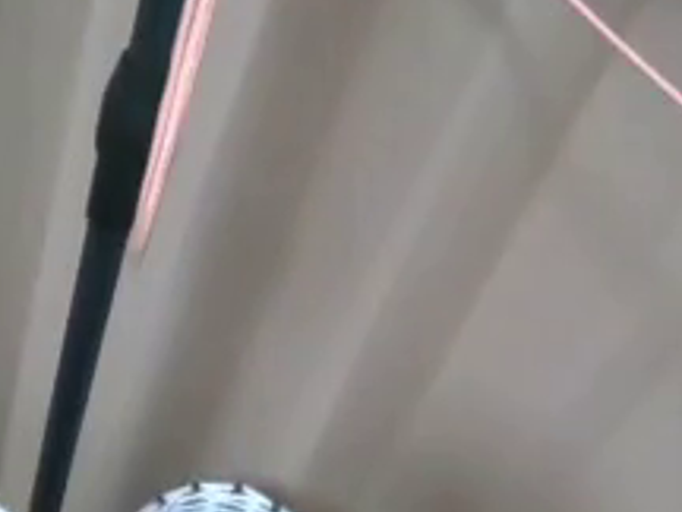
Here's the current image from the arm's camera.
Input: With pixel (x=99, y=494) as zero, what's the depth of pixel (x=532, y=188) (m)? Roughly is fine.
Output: -0.32 m
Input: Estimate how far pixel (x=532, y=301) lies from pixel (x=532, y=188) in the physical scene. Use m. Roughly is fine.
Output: 0.11 m
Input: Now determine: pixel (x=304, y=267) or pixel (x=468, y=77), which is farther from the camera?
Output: pixel (x=304, y=267)
